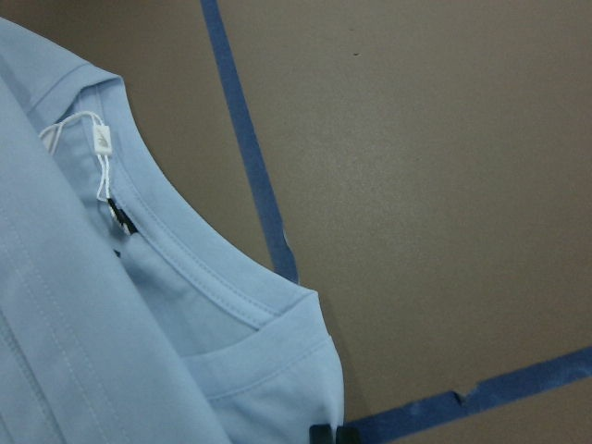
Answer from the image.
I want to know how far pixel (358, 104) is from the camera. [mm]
About 231 mm.
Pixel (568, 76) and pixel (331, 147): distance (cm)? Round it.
14 cm
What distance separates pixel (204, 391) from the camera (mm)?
Approximately 167 mm.
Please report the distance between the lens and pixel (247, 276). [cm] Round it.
Its depth is about 18 cm.
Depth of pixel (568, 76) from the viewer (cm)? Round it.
24 cm from the camera.
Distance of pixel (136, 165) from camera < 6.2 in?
No
